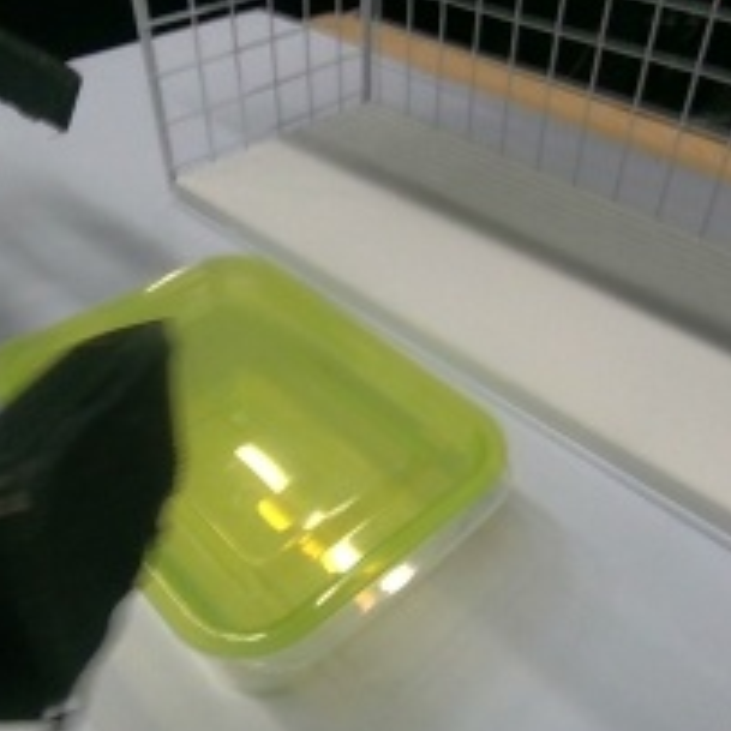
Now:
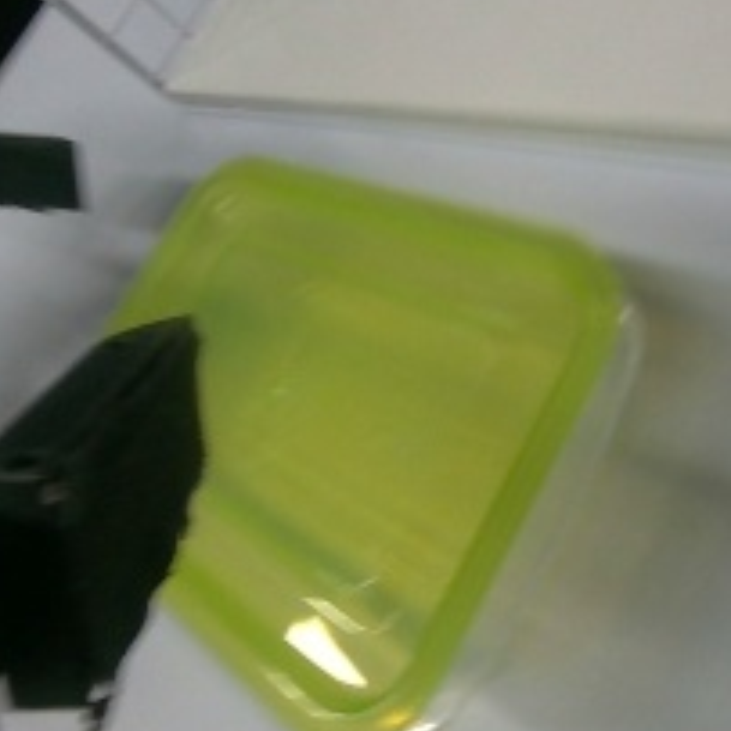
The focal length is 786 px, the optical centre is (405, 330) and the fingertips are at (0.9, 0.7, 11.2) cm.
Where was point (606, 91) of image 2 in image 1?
[509, 358]
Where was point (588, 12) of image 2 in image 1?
[513, 309]
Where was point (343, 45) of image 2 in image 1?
[337, 235]
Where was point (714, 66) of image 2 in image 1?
[579, 379]
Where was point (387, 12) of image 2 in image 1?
[377, 234]
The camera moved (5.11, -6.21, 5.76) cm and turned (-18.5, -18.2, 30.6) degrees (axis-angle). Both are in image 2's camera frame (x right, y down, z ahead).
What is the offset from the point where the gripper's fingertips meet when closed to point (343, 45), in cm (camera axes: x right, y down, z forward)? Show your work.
Same point in image 1: (337, 235)
Lens distortion: small
With the camera's turn undone = (337, 235) rotated by (18.5, 18.2, -30.6) degrees = (469, -50)
Disparity in x = 469 - 343 = 126 px
Pixels from centre = 469 - 405 = 64 px
Depth = (focal length * move right - pixels from centre * move ahead) / disparity = (786 * 5.11 - 64 * 5.76) / 126 = (4016.46 - 368.64) / 126 = 3647.82 / 126 = 29.0 cm
Right of the camera = (x - centre x) * depth / focal length = (343 - 405) * 29.0 / 786 = -2.3 cm
Down from the camera = (y - centre y) * depth / focal length = (45 - 330) * 29.0 / 786 = -10.5 cm
Offset = (right, down, depth) - fingertips = (-2.3, -10.5, 29.0) - (0.9, 0.7, 11.2) = (-3.2, -11.2, 17.8) cm
Between the fingers? no
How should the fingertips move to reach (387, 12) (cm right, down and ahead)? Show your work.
Same point in image 1: (377, 234)
Lens distortion: small
With the camera's turn undone = (377, 234) rotated by (18.5, 18.2, -30.6) degrees = (506, -79)
Disparity in x = 506 - 387 = 119 px
Pixels from centre = 506 - 405 = 101 px
Depth = (focal length * move right - pixels from centre * move ahead) / disparity = (786 * 5.11 - 101 * 5.76) / 119 = (4016.46 - 581.76) / 119 = 3434.7 / 119 = 28.9 cm
Right of the camera = (x - centre x) * depth / focal length = (387 - 405) * 28.9 / 786 = -0.7 cm
Down from the camera = (y - centre y) * depth / focal length = (12 - 330) * 28.9 / 786 = -11.7 cm
Offset = (right, down, depth) - fingertips = (-0.7, -11.7, 28.9) - (0.9, 0.7, 11.2) = (-1.6, -12.4, 17.7) cm
Between the fingers? no
